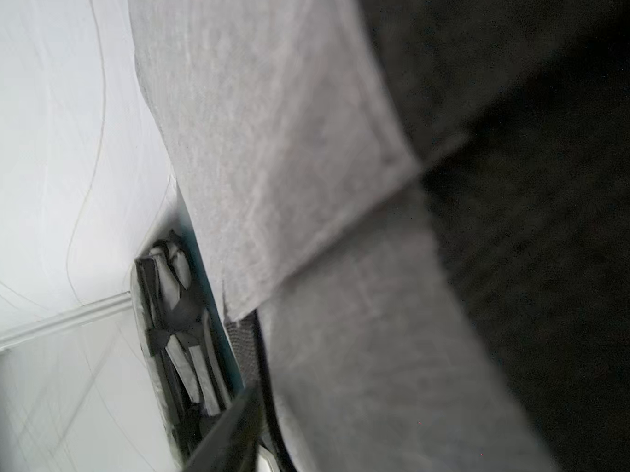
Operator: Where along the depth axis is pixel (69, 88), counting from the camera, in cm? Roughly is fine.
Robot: 33 centimeters
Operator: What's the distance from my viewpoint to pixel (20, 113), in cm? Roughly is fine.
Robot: 33 centimeters
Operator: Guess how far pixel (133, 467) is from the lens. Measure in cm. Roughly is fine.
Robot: 70 centimeters
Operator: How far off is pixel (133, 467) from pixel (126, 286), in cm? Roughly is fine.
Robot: 36 centimeters
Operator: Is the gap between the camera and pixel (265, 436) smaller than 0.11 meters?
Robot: No
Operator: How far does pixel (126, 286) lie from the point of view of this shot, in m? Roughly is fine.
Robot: 0.77 meters
